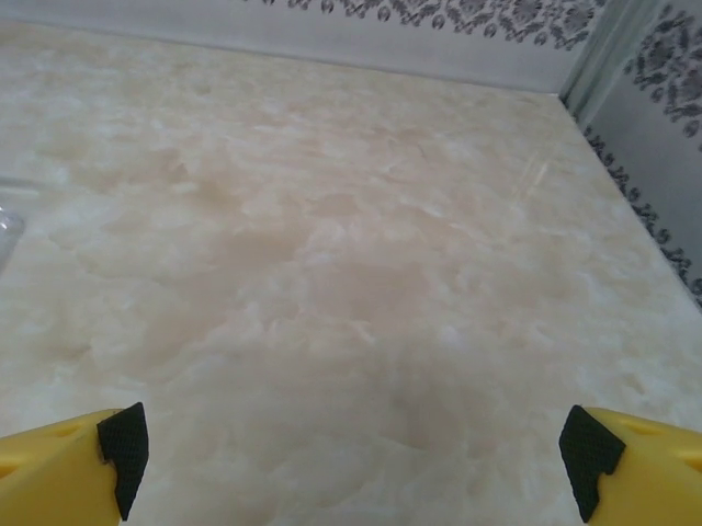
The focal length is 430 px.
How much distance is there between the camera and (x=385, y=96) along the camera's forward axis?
0.42m

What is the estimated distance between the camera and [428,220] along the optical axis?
0.31 m

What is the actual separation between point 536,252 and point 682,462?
0.26 metres

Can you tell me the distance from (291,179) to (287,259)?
0.08 metres

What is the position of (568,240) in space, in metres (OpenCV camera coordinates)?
(0.164, -0.020, 0.323)

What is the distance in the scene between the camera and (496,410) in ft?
0.74

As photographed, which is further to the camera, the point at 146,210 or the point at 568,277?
the point at 568,277

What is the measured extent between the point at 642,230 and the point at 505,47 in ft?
0.87

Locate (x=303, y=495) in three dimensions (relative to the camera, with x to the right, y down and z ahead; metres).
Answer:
(-0.021, 0.098, 0.184)

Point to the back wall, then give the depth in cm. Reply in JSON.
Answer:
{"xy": [330, 29], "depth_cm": 46.1}

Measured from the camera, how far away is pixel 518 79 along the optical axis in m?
0.51

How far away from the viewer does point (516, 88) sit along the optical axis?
1.700ft

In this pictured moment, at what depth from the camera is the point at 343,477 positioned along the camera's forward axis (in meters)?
0.19

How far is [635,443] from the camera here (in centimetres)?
7.2

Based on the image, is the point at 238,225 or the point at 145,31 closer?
the point at 238,225

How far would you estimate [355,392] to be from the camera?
0.718 feet

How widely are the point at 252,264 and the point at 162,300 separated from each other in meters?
0.06

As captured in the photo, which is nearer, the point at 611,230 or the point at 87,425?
the point at 87,425
